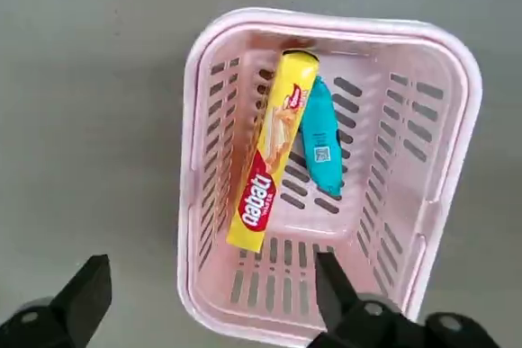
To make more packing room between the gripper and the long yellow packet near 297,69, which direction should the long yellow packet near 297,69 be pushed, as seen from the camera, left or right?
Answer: Right.
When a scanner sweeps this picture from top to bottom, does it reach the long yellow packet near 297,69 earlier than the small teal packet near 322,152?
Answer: Yes.
